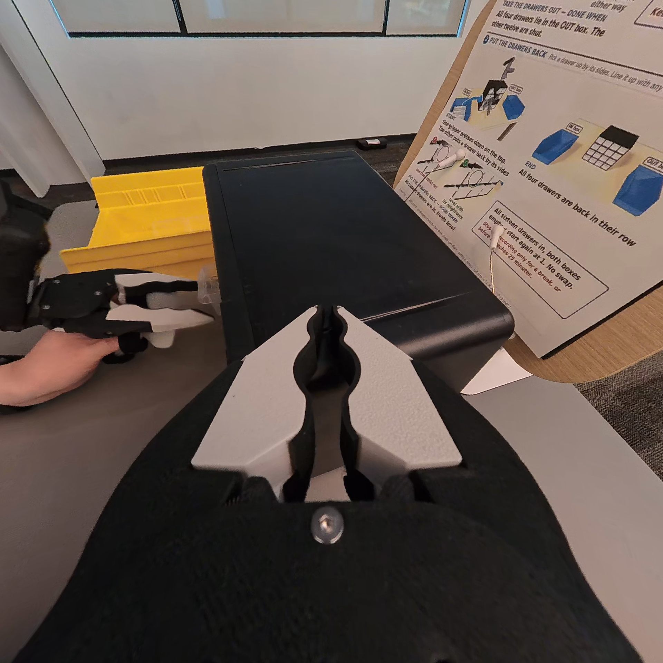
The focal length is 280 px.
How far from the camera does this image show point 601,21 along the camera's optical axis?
0.200 meters

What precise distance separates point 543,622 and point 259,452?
5.6 cm

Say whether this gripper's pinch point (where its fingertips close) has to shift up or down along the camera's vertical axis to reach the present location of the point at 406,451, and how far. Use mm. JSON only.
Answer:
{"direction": "down", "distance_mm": 42}

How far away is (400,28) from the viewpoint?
231.1 centimetres

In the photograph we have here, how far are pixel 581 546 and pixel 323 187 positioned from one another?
420 millimetres

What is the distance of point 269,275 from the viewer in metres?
0.177

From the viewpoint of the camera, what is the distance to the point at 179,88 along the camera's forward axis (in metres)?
2.115

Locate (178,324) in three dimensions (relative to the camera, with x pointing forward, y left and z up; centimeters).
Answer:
(31.1, 17.2, 0.8)

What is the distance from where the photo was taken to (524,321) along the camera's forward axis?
0.242 m

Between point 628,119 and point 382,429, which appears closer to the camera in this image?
point 382,429

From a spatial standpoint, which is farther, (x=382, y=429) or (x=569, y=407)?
(x=569, y=407)

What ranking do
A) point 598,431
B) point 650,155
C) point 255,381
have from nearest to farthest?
point 255,381, point 650,155, point 598,431

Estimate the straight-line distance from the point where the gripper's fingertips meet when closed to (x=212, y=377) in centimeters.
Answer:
27.6

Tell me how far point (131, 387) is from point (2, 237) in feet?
0.658

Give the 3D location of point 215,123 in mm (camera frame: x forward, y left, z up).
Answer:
(2340, 972, 1751)

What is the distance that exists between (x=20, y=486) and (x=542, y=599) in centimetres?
44.3

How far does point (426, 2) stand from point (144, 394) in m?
3.468

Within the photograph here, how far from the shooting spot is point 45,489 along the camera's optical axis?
285mm

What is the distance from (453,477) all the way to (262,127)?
3089 millimetres

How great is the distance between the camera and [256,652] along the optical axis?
0.038 metres

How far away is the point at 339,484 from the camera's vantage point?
0.295m

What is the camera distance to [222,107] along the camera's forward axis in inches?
89.53

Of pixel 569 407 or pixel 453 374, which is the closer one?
pixel 453 374

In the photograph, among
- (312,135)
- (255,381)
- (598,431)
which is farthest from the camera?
(312,135)

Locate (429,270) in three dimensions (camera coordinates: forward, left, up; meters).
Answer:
(0.185, -0.065, 0.041)

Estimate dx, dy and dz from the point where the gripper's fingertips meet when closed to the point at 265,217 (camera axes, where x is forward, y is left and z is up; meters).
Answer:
(0.063, 0.050, 0.075)

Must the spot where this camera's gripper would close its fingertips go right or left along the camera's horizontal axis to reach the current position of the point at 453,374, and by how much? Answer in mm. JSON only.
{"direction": "right", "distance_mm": 84}
